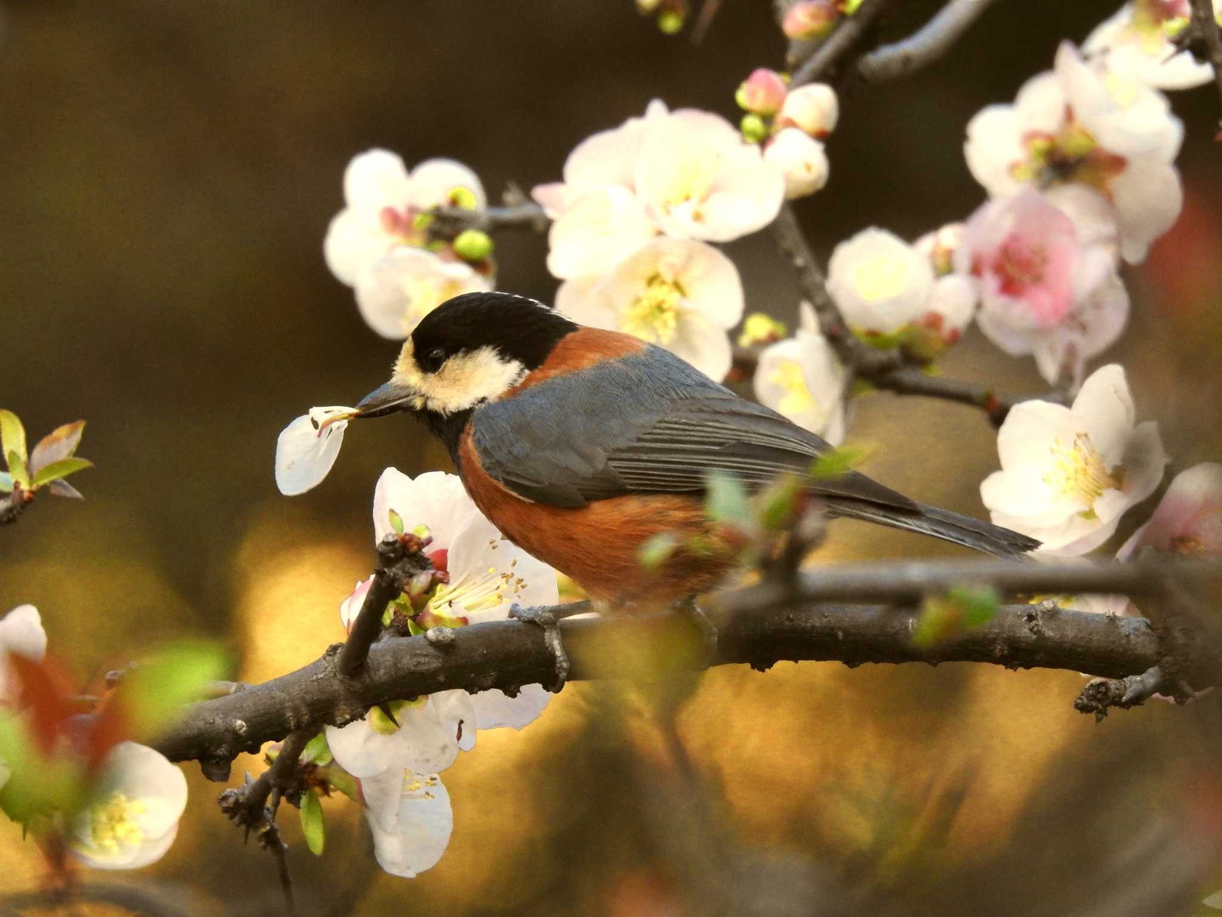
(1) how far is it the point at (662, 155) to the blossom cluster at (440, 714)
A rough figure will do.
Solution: Somewhere around 5 inches.
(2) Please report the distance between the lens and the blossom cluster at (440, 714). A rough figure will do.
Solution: Roughly 14 inches.
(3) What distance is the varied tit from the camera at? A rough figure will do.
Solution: Roughly 17 inches from the viewpoint.
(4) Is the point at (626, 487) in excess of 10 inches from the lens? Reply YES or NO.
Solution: YES
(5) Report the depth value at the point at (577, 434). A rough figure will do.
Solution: Close to 17 inches.
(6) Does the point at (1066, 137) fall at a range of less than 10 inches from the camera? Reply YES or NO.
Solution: NO
